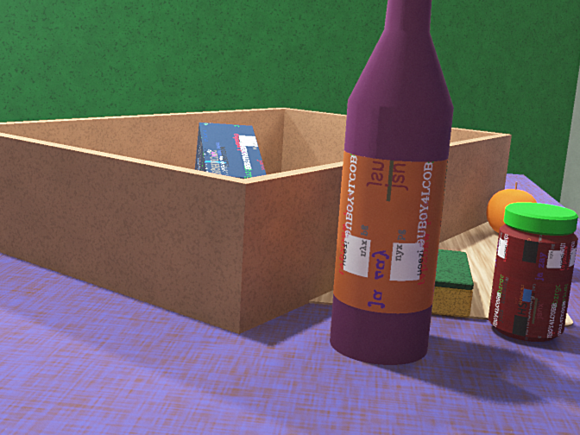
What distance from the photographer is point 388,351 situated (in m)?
0.524

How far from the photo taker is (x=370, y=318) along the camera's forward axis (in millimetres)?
521

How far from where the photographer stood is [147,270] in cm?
61.8

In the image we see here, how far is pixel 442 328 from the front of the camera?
0.604 m

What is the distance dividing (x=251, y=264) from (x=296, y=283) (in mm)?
72

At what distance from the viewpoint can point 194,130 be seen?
1.052 meters

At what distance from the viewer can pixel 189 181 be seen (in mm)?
573

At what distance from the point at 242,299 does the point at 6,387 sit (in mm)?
182

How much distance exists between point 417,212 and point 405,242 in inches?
0.90

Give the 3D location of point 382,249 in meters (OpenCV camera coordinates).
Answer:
(0.065, 0.022, 0.508)

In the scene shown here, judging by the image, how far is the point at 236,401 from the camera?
1.509ft

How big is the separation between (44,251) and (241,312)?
0.793ft

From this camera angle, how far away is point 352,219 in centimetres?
51.7

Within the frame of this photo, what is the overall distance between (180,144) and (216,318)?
0.500 meters

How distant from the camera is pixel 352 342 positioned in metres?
0.531

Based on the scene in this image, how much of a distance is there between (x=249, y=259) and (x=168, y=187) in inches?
3.60

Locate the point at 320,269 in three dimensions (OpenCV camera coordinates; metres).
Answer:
(0.028, 0.047, 0.653)

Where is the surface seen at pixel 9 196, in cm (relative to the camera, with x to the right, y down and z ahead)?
(-27.6, -2.1, 71.6)
